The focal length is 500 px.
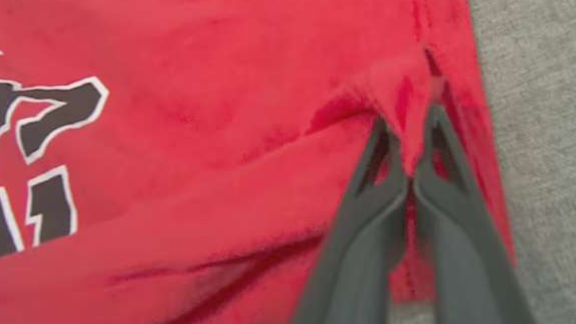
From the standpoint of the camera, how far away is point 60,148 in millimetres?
187

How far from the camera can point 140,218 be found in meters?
0.151

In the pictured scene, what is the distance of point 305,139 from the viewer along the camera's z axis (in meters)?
0.135

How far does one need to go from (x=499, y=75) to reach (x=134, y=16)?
0.143m

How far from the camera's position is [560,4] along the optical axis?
0.118 m

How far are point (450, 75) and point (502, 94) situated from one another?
0.046 ft

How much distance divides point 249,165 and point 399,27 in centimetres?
5.7

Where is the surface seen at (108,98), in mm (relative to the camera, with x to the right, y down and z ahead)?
(-62, -23, 189)

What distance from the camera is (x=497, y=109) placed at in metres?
0.119

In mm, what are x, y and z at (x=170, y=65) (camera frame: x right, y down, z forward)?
(-40, -33, 179)

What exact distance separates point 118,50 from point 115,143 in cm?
4.1

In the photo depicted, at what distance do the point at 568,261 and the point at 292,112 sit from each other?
83 mm

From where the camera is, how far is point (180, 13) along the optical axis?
190mm

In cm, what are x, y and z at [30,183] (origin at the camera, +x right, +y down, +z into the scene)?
(-8.5, 0.6, 18.9)

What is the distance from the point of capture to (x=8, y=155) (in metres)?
0.203

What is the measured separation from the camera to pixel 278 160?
0.135m

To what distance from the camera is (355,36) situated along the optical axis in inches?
5.72
